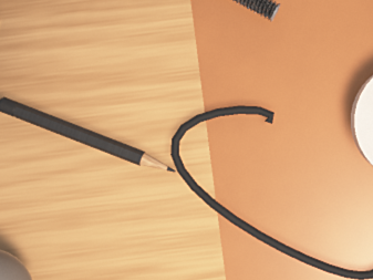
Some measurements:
Quick one: depth of pixel column 73, row 216 in mm?
398 millimetres
Give an estimate of the distance between pixel column 122, row 91 and the pencil at column 79, row 134. (in mm)
36 millimetres
Camera-to-pencil at column 79, row 134 range in mm?
386 millimetres
